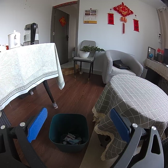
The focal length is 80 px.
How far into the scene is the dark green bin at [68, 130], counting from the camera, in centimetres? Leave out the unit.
59.0
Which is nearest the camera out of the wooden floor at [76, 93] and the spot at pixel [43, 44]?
spot at pixel [43, 44]
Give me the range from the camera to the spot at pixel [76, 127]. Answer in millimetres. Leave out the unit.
565
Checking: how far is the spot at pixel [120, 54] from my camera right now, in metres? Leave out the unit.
1.542
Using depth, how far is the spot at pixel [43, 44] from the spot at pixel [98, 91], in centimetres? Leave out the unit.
105.5
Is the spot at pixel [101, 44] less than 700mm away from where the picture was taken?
no
